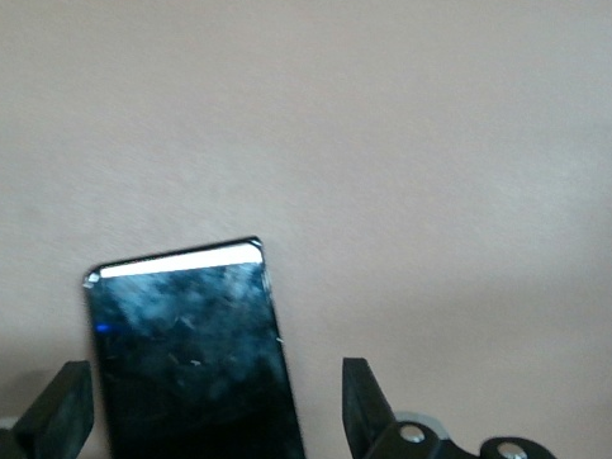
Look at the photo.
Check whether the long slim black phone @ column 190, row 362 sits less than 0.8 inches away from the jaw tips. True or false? False
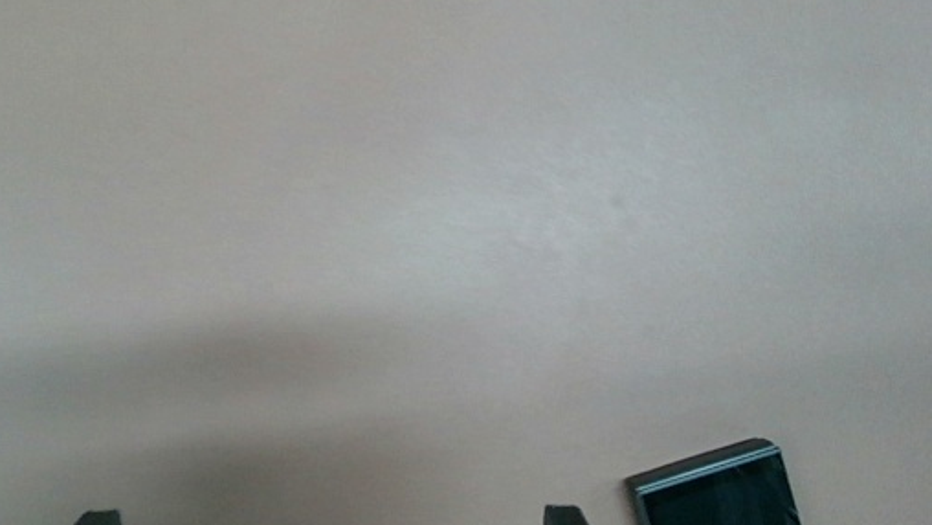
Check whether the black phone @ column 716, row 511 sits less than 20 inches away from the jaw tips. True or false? True
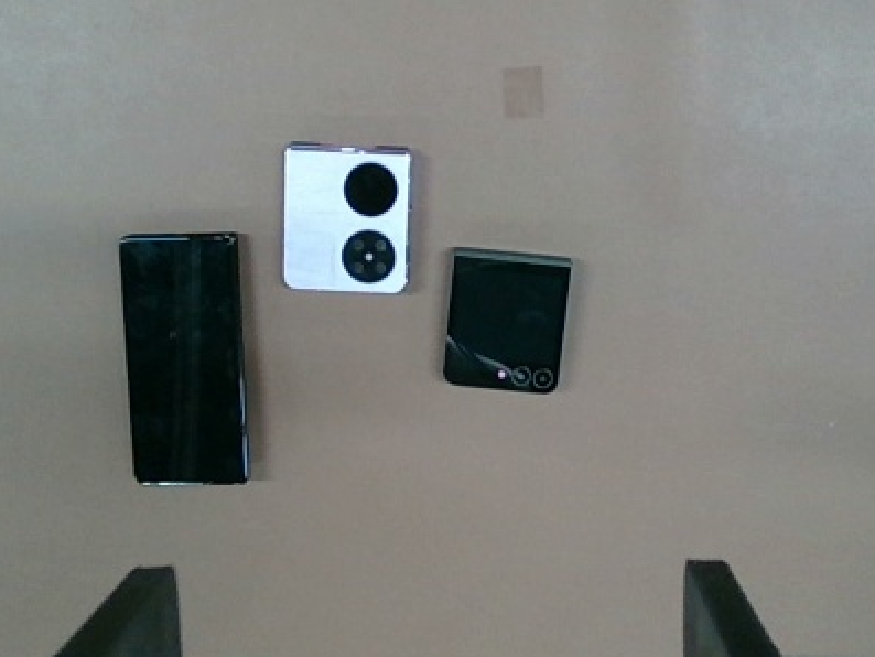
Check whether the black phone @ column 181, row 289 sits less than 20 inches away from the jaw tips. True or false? True
